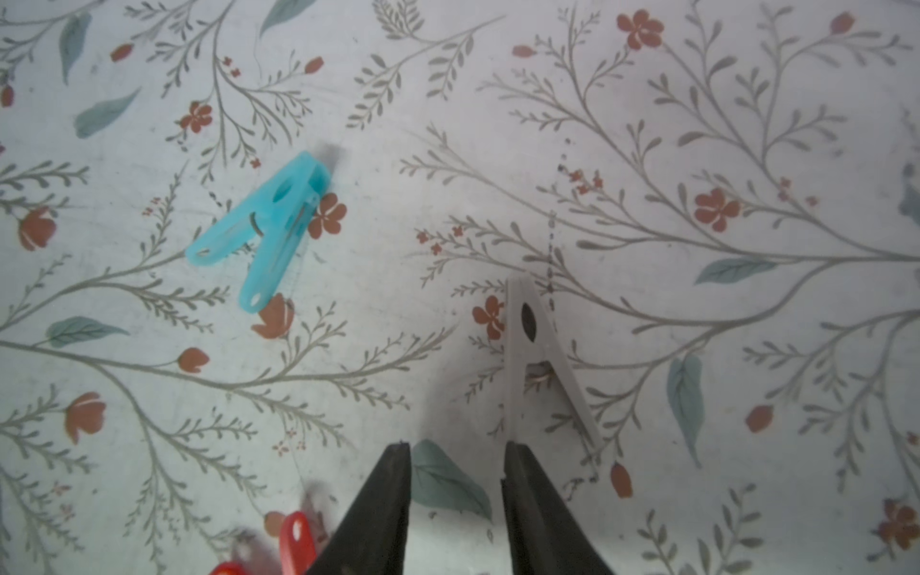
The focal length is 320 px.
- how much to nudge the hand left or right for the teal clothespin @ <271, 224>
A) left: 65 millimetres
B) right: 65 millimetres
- A)
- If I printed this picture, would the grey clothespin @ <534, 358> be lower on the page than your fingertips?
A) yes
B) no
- B)
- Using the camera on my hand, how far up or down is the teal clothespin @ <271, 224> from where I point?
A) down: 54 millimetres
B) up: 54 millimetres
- B)
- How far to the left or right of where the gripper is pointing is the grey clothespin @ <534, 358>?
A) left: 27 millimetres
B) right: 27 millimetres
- B)
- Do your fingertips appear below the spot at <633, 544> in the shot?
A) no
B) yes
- A)
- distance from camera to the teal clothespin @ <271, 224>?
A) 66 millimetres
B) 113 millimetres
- B)
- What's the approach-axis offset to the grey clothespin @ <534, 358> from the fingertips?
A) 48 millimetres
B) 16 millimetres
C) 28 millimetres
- C)
